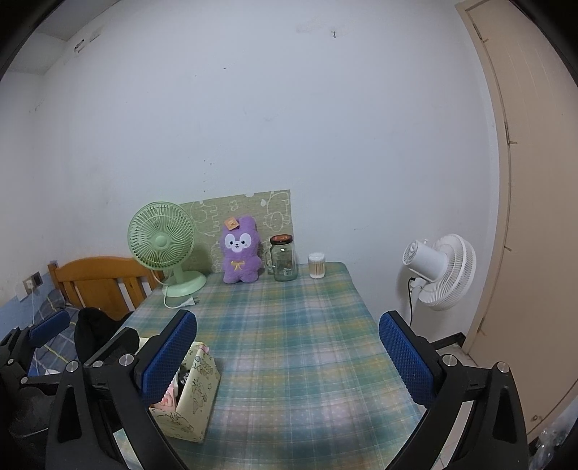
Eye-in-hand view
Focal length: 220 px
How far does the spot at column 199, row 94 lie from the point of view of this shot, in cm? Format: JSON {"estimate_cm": 60.8}
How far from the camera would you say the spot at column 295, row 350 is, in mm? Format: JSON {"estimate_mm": 426}
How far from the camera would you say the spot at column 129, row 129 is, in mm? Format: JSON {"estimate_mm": 626}
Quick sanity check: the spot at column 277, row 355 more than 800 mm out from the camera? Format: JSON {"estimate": false}
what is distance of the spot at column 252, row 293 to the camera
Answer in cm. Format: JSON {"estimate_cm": 66.6}
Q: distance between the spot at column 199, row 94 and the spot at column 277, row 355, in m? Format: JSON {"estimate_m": 0.843}
